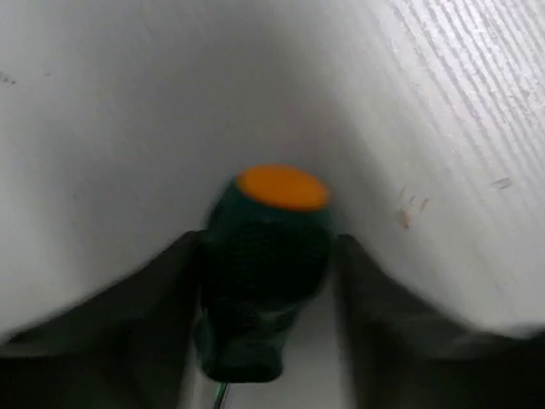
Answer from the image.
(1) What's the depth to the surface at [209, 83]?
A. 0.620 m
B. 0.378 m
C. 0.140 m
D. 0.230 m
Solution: C
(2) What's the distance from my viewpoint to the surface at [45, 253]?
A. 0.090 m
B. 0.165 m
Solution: B
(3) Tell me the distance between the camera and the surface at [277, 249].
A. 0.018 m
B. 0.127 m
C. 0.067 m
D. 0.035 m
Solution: B
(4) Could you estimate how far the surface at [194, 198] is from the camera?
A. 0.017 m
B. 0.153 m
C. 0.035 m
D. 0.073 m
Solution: B
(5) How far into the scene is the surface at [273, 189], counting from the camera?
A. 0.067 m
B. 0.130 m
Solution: B
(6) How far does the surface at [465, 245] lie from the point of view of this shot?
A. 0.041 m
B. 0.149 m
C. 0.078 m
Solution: B
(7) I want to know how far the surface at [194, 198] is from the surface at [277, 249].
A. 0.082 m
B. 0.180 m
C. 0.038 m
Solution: C
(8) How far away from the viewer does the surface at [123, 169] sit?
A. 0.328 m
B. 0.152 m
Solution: B
